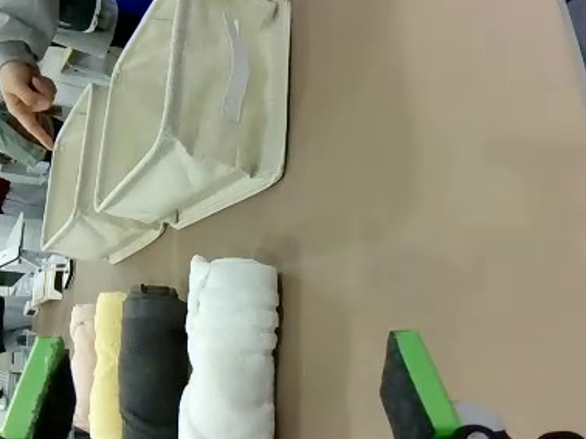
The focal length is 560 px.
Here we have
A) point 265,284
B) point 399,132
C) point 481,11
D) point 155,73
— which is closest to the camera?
point 481,11

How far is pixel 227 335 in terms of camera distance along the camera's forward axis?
47.5 centimetres

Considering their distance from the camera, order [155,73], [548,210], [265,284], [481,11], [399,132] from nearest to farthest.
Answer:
[548,210], [481,11], [399,132], [265,284], [155,73]

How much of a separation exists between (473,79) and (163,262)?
547 mm

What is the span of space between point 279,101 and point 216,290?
0.20m

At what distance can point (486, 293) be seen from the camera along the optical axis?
0.34 m

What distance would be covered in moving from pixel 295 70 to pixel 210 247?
0.23 metres

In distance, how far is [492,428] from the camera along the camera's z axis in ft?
0.33

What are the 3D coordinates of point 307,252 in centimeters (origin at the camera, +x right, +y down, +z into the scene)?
(1.3, 2.9, 49.9)

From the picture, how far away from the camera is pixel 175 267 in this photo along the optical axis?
0.75 m

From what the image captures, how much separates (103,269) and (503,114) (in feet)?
2.93

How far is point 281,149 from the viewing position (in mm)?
546

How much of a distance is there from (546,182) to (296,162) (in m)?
0.27

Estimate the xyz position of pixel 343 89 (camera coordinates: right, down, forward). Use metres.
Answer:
(0.046, -0.116, 0.492)

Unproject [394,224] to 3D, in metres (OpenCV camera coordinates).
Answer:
(0.076, 0.004, 0.413)

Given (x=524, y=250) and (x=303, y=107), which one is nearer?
(x=524, y=250)

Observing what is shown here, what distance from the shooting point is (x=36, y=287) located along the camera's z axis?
8.460 ft

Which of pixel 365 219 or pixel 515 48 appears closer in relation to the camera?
pixel 515 48

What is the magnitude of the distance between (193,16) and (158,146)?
0.14m

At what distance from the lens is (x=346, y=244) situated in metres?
0.46

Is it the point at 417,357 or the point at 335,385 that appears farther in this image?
the point at 335,385

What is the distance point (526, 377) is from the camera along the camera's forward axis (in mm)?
299

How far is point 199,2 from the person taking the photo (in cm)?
53.5
